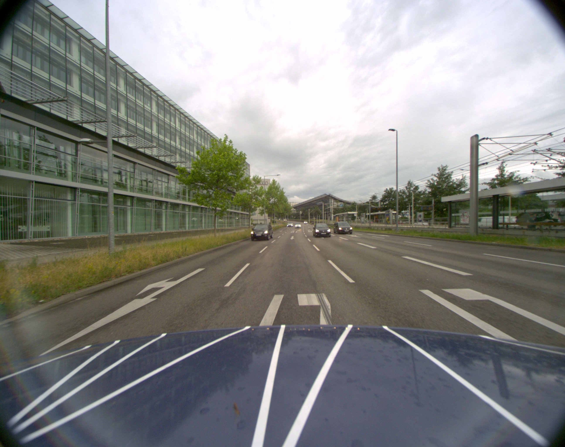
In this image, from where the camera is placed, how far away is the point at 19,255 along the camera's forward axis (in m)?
9.81

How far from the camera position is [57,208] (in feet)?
52.8

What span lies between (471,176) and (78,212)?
97.0 feet

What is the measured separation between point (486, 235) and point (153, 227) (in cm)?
3099

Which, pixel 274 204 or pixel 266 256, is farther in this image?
pixel 274 204

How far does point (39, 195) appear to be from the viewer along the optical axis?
15.2m

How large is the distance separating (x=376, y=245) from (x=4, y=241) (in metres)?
23.3

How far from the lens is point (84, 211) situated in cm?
1751

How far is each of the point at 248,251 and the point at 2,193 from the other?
677 inches

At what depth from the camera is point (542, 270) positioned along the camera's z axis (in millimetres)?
5967

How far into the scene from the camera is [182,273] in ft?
23.8

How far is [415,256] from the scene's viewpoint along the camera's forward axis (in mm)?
9003

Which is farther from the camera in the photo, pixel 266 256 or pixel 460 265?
pixel 266 256

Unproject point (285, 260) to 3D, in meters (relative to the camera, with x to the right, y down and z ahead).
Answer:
(0.07, 1.57, 8.98)

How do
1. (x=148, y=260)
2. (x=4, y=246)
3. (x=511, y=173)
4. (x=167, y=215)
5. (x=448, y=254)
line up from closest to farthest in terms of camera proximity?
(x=148, y=260) → (x=448, y=254) → (x=4, y=246) → (x=167, y=215) → (x=511, y=173)

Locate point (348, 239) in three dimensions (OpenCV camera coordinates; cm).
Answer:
(608, 125, 1870)

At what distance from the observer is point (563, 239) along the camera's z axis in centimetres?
978

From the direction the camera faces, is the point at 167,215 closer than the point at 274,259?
No

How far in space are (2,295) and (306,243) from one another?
1438 centimetres

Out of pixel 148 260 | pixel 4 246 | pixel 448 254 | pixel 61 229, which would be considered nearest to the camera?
pixel 148 260

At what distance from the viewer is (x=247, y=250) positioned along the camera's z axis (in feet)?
42.2

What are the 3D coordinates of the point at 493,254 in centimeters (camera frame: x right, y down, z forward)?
(930, 127, 878)

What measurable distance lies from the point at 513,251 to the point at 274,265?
37.4ft
